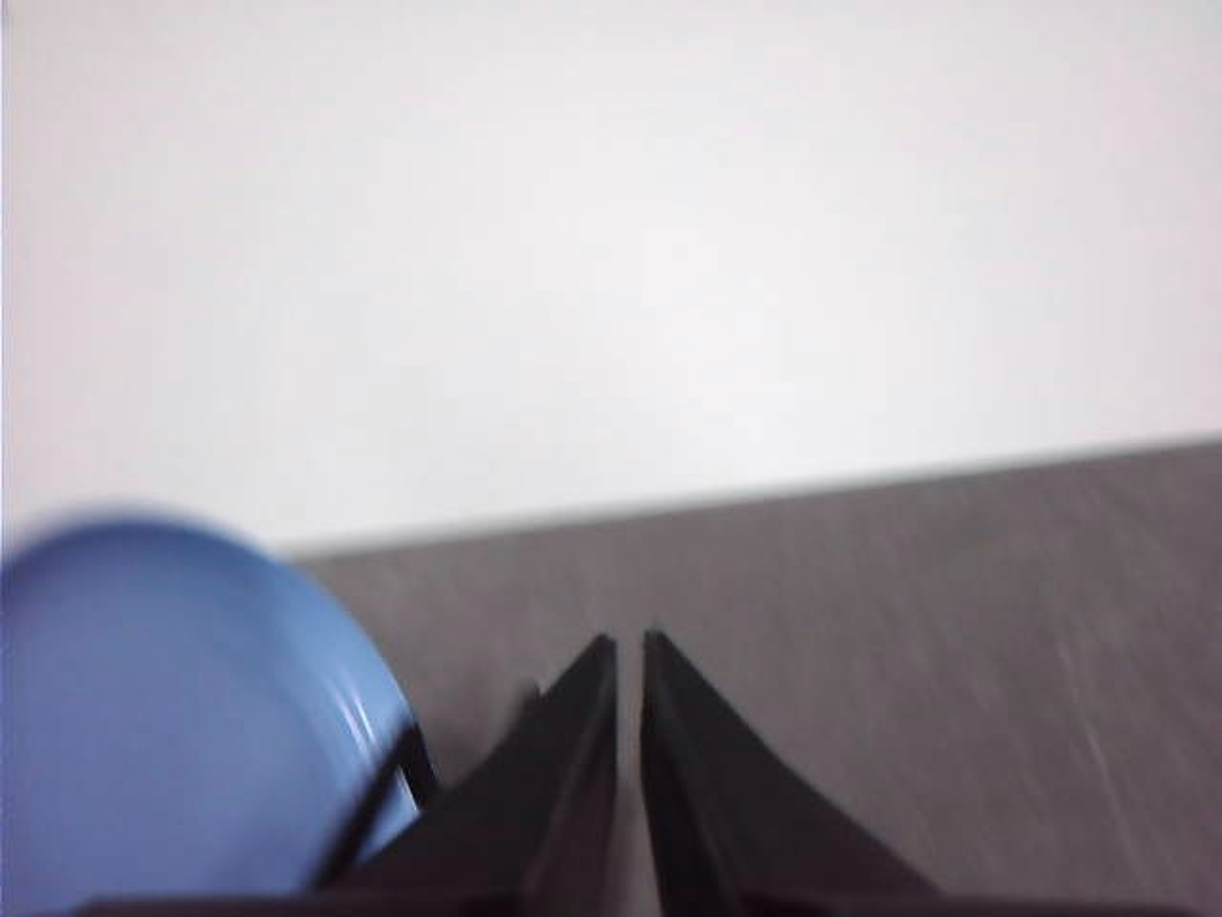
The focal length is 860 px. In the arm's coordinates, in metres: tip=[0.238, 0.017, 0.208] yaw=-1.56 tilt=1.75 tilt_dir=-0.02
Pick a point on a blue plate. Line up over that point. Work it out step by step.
Blue plate: at (172, 707)
Where the gripper would land: below the picture
Gap right in the picture ≈ -0.193 m
Gap up in the picture ≈ 0.193 m
Picture right, in the arm's axes = (cos(yaw), sin(yaw)) = (cos(-1.56), sin(-1.56)) = (0.011, -1.000)
Picture up, in the arm's axes = (-sin(yaw), cos(yaw)) = (1.000, 0.011)
Move = gap right × picture right + gap up × picture up = -0.193 × (0.011, -1.000) + 0.193 × (1.000, 0.011) = (0.191, 0.195) m
Target = tip + move = (0.238, 0.017) + (0.191, 0.195) = (0.429, 0.212) m
Length of the move = √(0.191² + 0.195²) = 0.273 m
Lined up already (within 0.02 m)? 0.273 ≥ 0.02, so no
